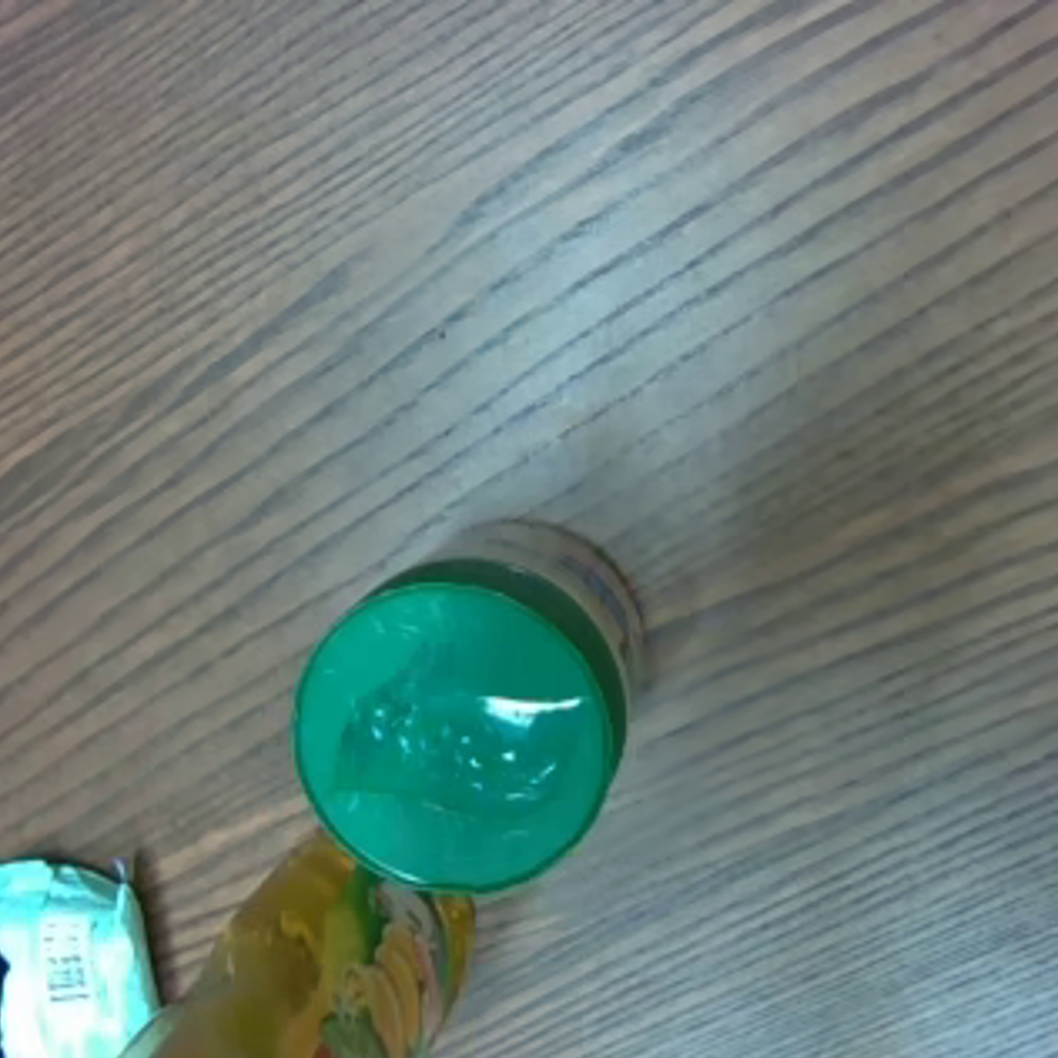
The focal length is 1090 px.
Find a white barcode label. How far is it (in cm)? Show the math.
Location: (65, 932)
Edge pixels: (63, 917), (67, 1001)
Size in the image = sqrt((67 - 63)^2 + (1001 - 917)^2) = 84 px
Physical size ≈ 2.4 cm
Depth = focal length * physical size / size in the image = 1090 * 2.4 / 84 = 31.1 cm
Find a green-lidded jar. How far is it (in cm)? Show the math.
Location: (467, 684)
Edge pixels: (368, 595), (590, 818)
Size in the image = sqrt((590 - 368)^2 + (818 - 595)^2) = 315 px
Physical size ≈ 6.1 cm
Depth = focal length * physical size / size in the image = 1090 * 6.1 / 315 = 21.1 cm
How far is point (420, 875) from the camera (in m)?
0.219
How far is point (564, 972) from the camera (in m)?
0.313
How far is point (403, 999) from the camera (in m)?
0.260
